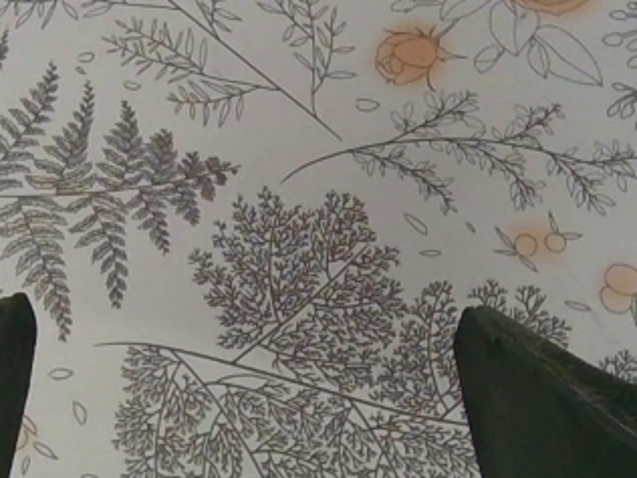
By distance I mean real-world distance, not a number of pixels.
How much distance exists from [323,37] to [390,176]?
48 mm

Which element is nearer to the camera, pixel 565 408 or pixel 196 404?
pixel 565 408

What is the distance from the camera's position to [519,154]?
24.5 cm

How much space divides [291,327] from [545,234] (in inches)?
3.18

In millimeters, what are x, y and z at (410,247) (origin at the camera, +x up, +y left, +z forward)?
(-2, -27, 238)

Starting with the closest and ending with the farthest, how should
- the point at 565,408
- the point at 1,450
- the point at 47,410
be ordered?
the point at 565,408 → the point at 1,450 → the point at 47,410

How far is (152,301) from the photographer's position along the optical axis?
229 mm

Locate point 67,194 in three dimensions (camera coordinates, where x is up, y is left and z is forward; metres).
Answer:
(0.013, 0.075, 0.231)

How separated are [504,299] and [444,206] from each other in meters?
0.032

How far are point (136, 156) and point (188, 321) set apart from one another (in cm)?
5.2

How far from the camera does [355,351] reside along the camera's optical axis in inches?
9.17

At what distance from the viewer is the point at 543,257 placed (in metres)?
0.242

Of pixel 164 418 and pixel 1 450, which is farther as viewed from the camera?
pixel 164 418

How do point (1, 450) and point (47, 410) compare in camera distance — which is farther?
point (47, 410)

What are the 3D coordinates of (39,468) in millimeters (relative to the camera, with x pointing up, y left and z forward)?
(-65, 79, 220)

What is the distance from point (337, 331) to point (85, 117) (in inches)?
3.89

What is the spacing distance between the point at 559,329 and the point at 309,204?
8.2 centimetres

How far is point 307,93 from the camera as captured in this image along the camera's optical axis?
242 millimetres

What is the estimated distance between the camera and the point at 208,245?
0.233m

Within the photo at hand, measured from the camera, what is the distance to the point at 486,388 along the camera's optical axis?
5.34 inches

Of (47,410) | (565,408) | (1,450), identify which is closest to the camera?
(565,408)

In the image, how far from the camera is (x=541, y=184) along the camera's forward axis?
0.802 feet

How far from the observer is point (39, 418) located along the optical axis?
0.222 metres
